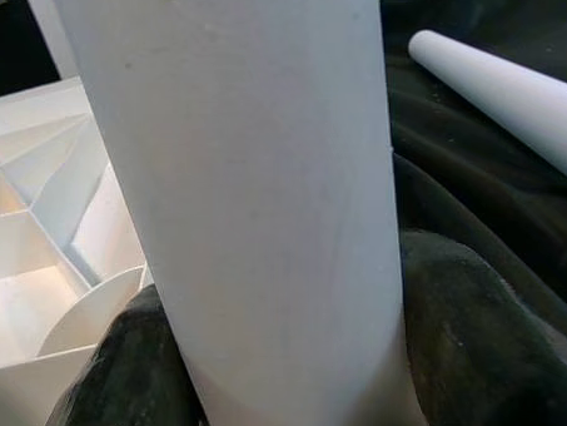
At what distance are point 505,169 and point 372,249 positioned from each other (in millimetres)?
228

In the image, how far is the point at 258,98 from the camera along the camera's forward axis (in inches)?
2.07

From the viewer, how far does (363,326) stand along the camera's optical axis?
65mm

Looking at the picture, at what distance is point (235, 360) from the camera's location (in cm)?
6.4

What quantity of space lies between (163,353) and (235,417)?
0.54 inches

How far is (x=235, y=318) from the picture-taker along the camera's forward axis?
6.1 cm

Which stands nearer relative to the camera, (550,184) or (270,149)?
(270,149)

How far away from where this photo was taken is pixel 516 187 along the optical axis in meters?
0.246

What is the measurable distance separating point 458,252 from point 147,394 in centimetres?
4.9

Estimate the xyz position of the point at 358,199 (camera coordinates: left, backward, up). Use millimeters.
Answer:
(-9, -60, 2)

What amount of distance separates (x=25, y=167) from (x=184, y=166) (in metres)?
0.319

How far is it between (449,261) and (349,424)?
1.06 inches

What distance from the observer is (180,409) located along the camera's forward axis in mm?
68

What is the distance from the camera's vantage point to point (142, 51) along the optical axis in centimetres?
5.2

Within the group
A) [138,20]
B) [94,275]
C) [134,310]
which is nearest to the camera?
[138,20]

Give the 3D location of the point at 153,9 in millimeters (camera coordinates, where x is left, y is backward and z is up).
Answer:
(13, -50, 21)

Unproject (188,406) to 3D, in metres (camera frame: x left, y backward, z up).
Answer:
(0.014, -0.071, -0.027)

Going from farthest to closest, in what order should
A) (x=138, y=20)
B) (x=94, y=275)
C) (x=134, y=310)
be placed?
(x=94, y=275) > (x=134, y=310) > (x=138, y=20)

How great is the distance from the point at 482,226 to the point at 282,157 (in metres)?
0.192

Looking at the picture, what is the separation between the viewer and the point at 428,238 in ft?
0.274

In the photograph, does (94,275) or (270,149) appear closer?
(270,149)

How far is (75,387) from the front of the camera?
0.062 metres
